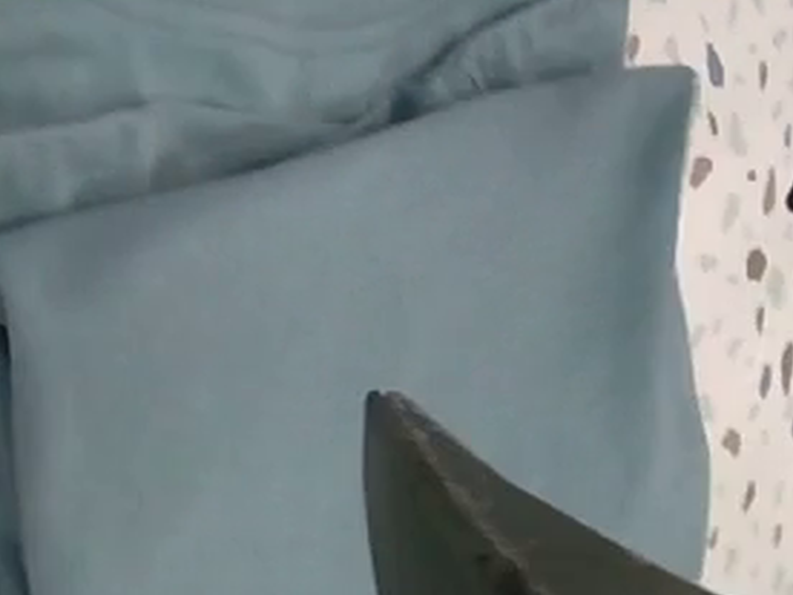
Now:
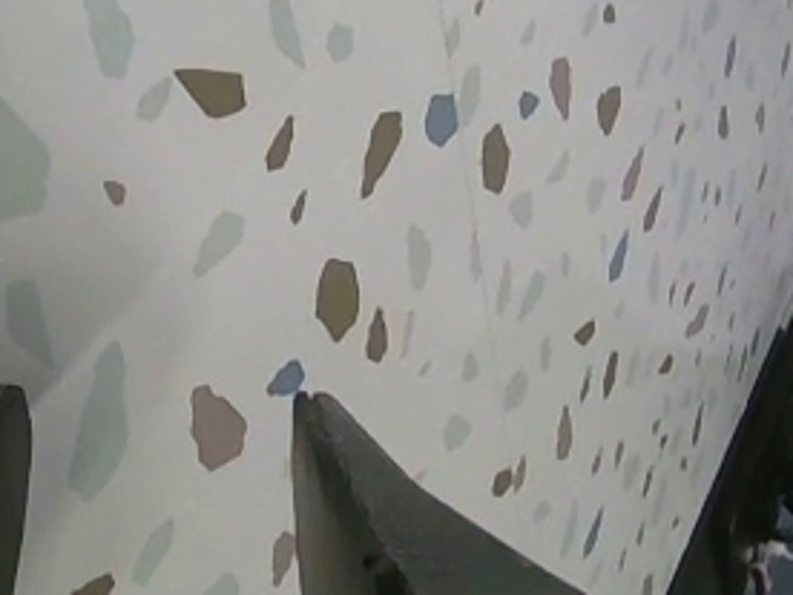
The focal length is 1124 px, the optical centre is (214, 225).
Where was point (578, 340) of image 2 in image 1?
out of view
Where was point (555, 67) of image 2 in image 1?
hidden
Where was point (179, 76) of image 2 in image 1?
out of view
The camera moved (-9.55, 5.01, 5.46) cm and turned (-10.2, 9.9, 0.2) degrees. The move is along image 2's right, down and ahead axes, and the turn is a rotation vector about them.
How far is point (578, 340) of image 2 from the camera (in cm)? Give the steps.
In image 1: out of view, so can't triangulate
Depth ≈ 34.1 cm
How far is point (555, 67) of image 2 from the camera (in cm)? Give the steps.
In image 1: hidden, so can't triangulate
Depth ≈ 28.9 cm
